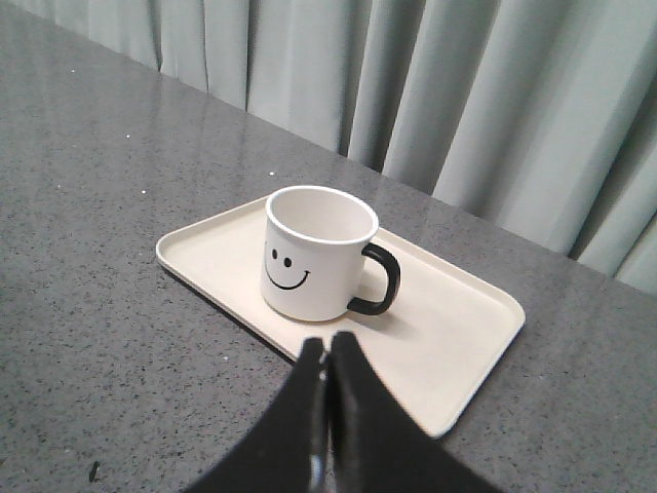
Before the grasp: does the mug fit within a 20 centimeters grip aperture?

yes

